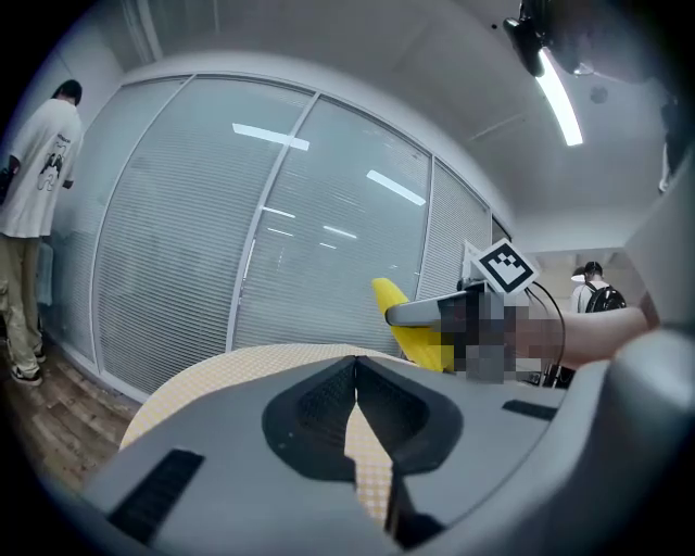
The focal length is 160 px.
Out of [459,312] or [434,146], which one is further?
[434,146]

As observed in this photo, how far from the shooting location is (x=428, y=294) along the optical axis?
1159 millimetres

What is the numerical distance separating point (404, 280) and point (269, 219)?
2.934 feet

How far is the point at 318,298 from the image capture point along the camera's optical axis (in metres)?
0.86

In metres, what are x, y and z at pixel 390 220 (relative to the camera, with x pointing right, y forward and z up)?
(0.259, 1.026, 0.374)

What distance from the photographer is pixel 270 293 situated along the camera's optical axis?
771 mm

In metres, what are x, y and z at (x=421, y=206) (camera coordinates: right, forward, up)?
(0.540, 1.134, 0.542)

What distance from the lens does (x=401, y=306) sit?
0.596ft

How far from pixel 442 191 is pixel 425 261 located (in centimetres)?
70.3

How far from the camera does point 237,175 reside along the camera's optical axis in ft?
2.21

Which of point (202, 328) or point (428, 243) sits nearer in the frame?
point (202, 328)

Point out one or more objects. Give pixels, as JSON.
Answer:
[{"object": "person", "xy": [34, 205]}]

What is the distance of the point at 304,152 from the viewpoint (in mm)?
806

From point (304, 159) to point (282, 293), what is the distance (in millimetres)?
775

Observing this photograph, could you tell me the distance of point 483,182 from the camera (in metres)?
1.56

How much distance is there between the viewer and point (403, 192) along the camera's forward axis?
42.04 inches

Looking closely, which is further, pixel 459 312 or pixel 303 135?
pixel 303 135

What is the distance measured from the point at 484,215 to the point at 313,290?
2.06 m
